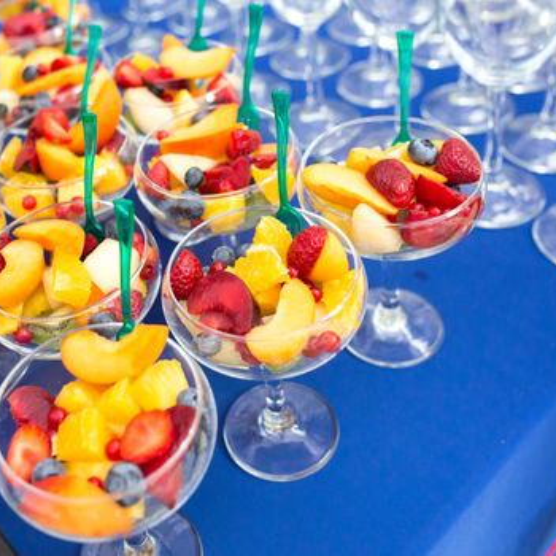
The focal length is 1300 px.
The surface at column 509, row 281 appears at a camera distance of 739 millimeters.
Looking through the camera, the glass dessert cup located at column 267, row 329 is about 583 millimeters away.
The distance from the camera to the yellow fruit piece located at column 113, row 353 is 579 millimeters.
